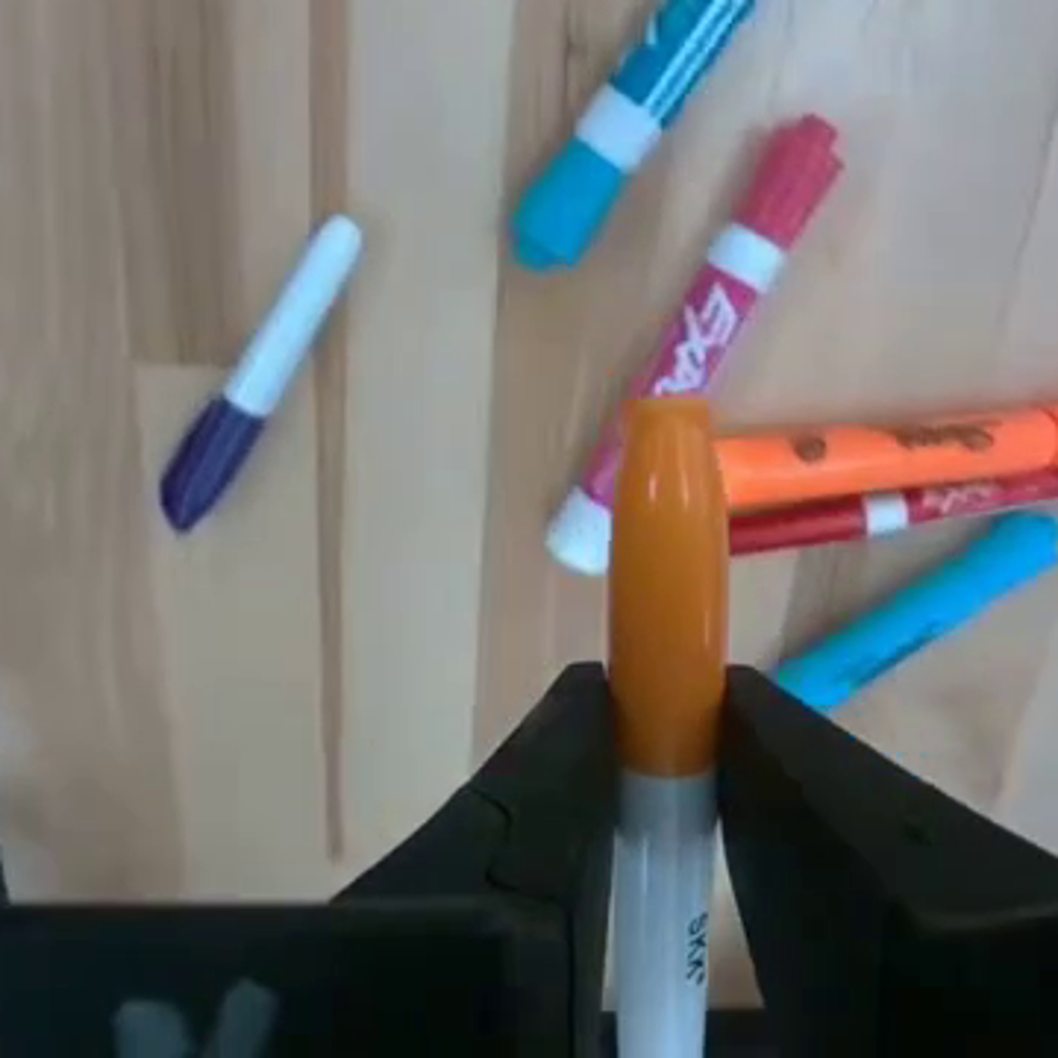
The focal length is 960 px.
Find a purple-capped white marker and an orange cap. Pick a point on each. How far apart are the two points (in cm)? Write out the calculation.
Purple-capped white marker: at (218, 442), depth ≈ 23.1 cm
Orange cap: at (668, 583), depth ≈ 9.0 cm
Difference in the image plane ≈ 9.9 cm
Depth difference = 23.1 - 9.0 = 14.1 cm
Distance = √(difference in the image plane² + depth difference²) = √(9.9² + 14.1²) = 17.2 cm
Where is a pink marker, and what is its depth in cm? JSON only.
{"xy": [797, 166], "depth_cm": 21.5}
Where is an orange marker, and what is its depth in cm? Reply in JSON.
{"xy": [844, 459], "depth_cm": 24.5}
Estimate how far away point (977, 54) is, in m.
0.222
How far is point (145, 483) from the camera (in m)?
0.244
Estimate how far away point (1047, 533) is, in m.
0.262
